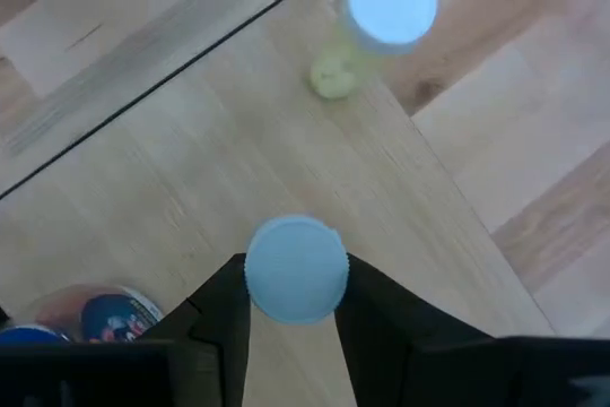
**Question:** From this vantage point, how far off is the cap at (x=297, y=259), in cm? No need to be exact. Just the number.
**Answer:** 9

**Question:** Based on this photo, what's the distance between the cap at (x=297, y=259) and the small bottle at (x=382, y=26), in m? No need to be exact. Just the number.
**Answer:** 0.07

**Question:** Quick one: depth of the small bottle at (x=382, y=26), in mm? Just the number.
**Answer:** 103

